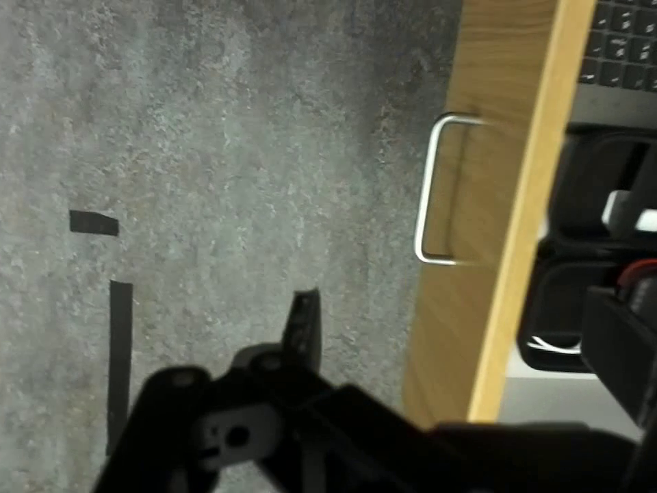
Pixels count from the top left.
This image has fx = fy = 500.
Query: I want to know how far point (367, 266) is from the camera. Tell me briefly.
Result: Depth: 121.8 cm.
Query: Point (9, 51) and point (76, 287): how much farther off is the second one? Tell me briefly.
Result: Point (76, 287) sits 18.0 cm further back.
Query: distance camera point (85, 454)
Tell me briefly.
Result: 134.4 cm.
